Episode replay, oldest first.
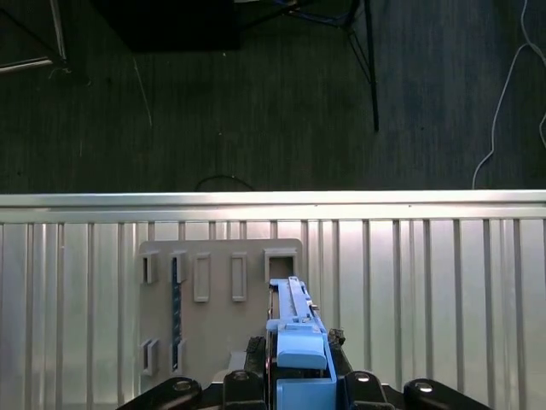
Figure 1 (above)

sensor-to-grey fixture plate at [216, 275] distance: 42 cm
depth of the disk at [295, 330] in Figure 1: 14 cm
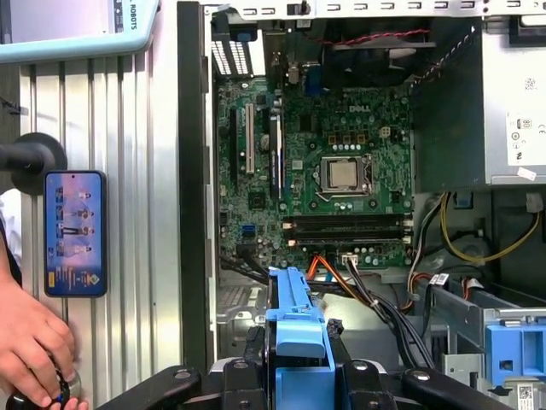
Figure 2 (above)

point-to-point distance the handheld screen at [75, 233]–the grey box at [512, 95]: 50 cm
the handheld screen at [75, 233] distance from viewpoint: 44 cm
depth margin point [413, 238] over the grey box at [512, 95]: 15 cm
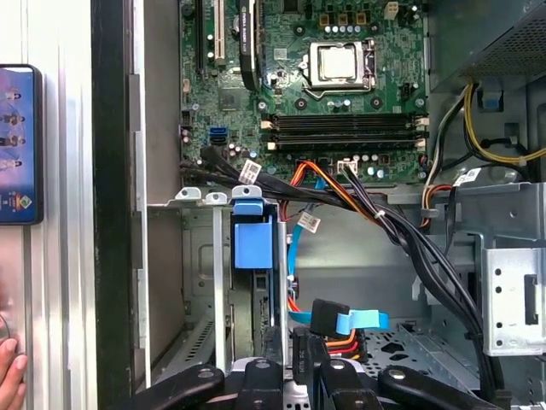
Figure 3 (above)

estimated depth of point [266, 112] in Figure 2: 42 cm
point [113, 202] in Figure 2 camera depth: 45 cm
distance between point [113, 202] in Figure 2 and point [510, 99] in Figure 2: 45 cm
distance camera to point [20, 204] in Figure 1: 43 cm
